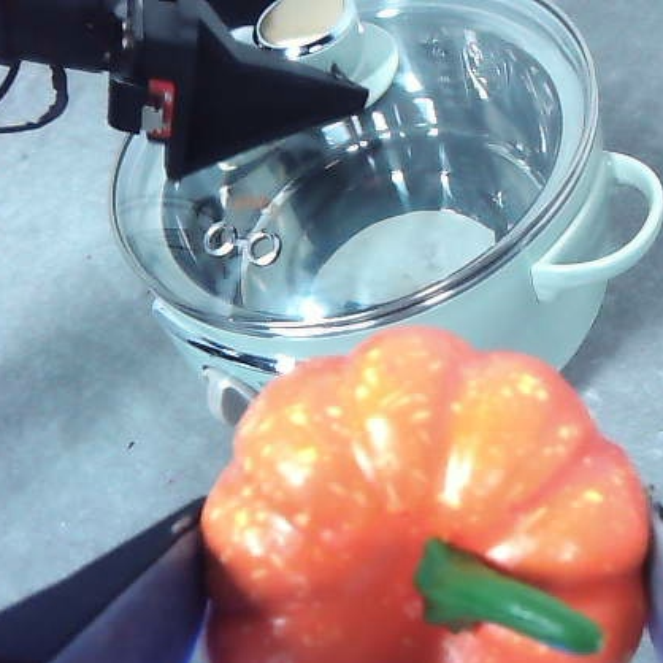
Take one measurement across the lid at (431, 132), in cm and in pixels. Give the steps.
Real size ≈ 22.6 cm
Edge pixels: (161, 296), (583, 41)
Apparent size = √((583 - 161)² + (296 - 41)²) = 493 px
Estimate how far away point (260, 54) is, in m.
0.30
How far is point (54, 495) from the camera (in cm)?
44.4
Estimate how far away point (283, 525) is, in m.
0.10
